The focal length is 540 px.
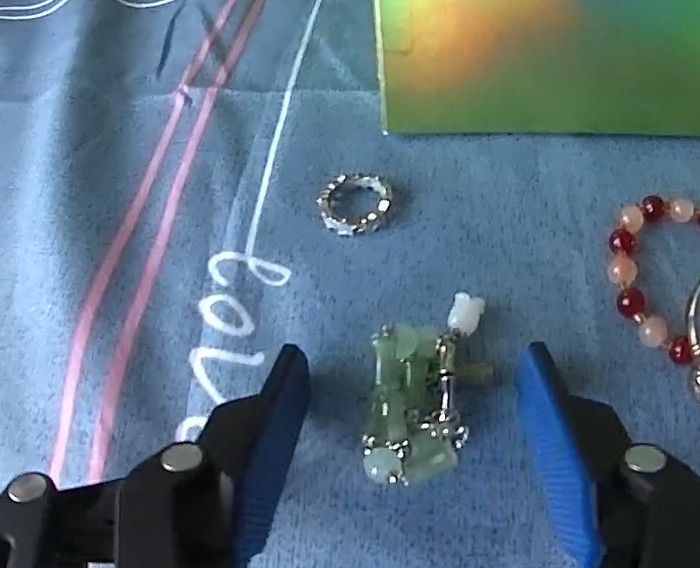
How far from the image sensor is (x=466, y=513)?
11.2cm

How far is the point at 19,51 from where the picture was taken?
0.825ft

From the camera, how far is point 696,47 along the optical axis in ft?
0.419

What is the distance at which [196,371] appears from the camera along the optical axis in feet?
0.455

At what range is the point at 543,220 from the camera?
5.97 inches

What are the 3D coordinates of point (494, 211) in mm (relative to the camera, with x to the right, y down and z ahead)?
(43, -21, 155)

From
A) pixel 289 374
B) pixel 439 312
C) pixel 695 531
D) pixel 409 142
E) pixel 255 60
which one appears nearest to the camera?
pixel 695 531

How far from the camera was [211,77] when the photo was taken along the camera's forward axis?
0.206 m

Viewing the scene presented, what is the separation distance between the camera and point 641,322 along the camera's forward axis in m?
0.127

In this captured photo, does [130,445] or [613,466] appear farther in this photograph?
[130,445]

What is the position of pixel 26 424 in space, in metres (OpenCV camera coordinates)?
(-0.094, 0.043, 0.133)

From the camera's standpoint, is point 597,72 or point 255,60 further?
point 255,60

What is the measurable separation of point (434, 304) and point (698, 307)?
0.249ft

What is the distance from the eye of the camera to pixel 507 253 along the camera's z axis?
5.80 inches

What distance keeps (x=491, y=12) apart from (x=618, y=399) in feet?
0.355

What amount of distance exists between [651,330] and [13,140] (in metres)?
0.257

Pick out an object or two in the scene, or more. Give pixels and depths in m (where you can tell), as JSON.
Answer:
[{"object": "silver ring", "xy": [356, 205]}, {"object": "open green box", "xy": [656, 59], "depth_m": 0.134}, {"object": "green jade bracelet", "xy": [417, 404]}]

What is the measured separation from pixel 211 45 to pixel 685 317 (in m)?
0.215
